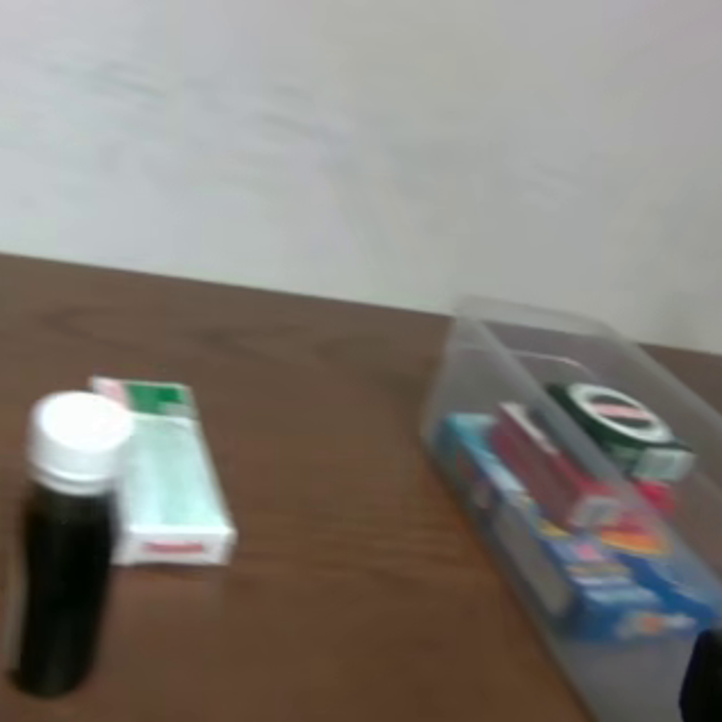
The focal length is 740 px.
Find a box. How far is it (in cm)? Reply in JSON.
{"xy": [178, 532], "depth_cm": 32.9}
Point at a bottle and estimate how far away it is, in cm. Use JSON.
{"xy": [80, 427], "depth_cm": 22.8}
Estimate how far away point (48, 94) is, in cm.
51.2
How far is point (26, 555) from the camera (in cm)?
24.3
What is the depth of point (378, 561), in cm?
38.8
